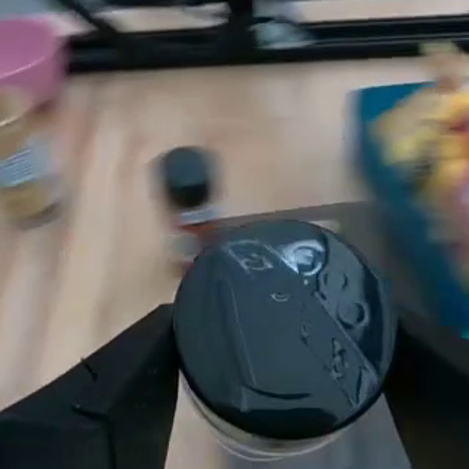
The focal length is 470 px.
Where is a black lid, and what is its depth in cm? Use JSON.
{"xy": [284, 325], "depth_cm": 8.3}
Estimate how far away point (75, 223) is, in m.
0.436
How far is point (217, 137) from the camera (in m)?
0.514
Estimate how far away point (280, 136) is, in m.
0.512
